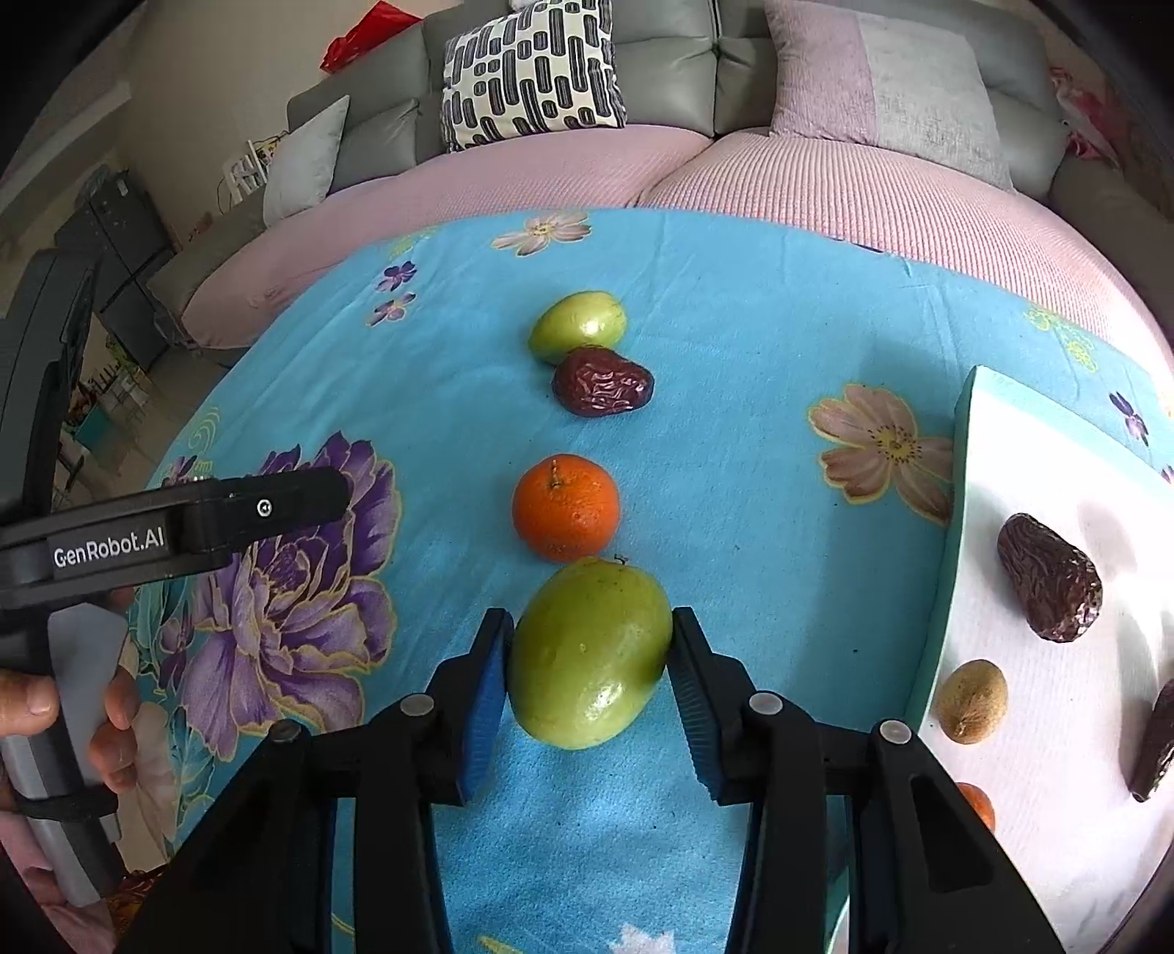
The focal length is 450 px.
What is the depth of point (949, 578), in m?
0.108
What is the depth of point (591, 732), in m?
0.099
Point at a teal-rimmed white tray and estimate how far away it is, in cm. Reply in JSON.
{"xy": [954, 529], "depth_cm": 11.8}
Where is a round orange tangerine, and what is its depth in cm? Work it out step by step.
Position in the image: (566, 507)
Opposite edges: (511, 508), (621, 508)
Size in pixels = 621 - 511 = 110 px
Actual size ≈ 3.8 cm
Distance from the camera = focal length × actual size / size in pixels = 450 × 3.8 / 110 = 15.5 cm
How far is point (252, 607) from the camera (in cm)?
18.2
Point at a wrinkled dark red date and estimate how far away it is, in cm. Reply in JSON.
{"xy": [604, 382], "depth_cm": 18.8}
